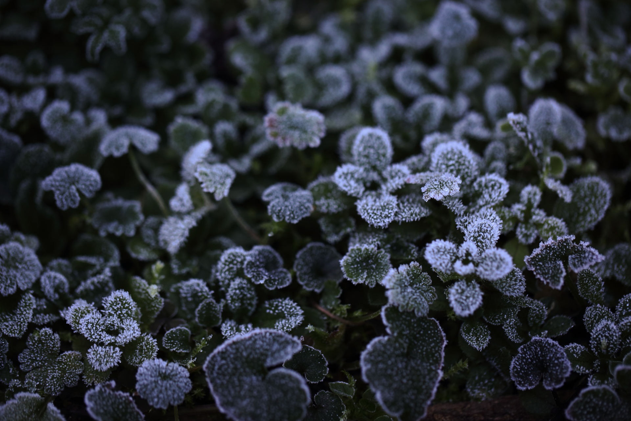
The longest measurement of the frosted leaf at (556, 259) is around two centimetres.
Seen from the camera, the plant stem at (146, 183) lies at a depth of nineteen centimetres.
